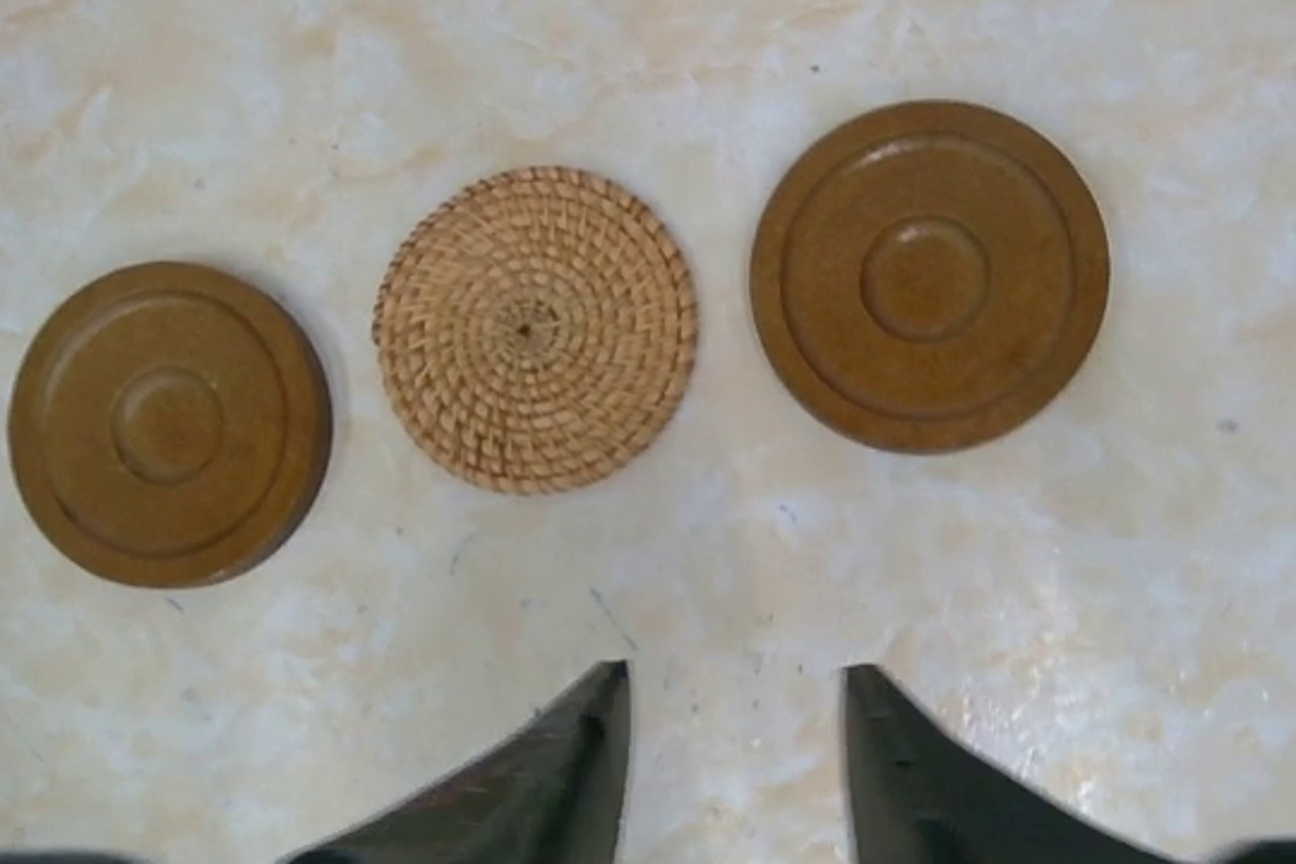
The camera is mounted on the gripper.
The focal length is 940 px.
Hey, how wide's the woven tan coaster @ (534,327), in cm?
Approximately 10.6 cm.

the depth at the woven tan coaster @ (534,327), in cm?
Approximately 30.3 cm.

